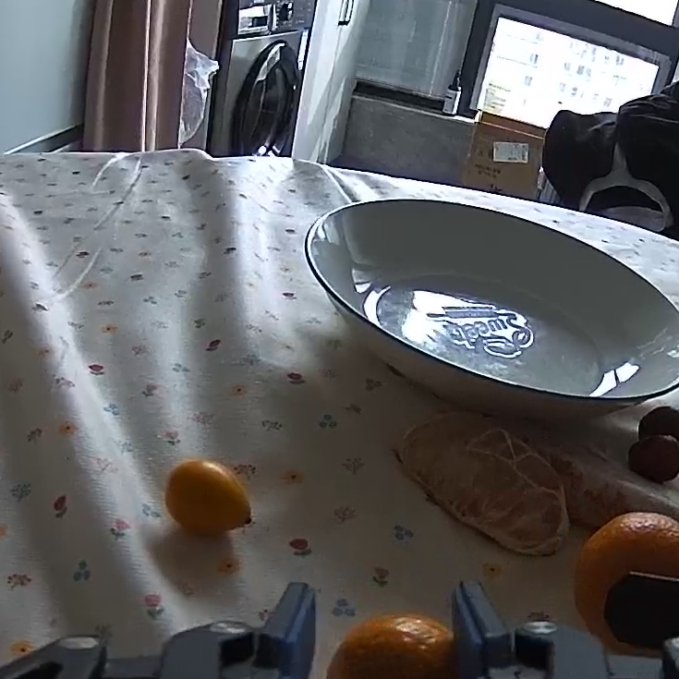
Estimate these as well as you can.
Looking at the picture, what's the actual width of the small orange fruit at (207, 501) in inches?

1.1

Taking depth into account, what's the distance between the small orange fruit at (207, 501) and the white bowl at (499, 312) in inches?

8.8

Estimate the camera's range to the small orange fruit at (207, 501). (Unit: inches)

8.4

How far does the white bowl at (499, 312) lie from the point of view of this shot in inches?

14.9

